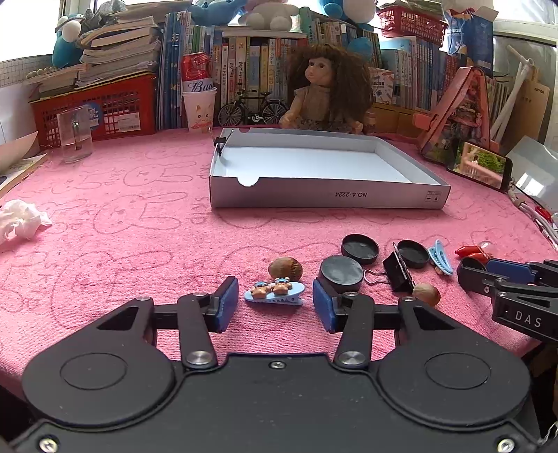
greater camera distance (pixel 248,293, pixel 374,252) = pixel 374,252
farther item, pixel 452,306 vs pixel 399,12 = pixel 399,12
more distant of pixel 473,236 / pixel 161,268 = pixel 473,236
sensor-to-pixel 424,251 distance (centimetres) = 21.5
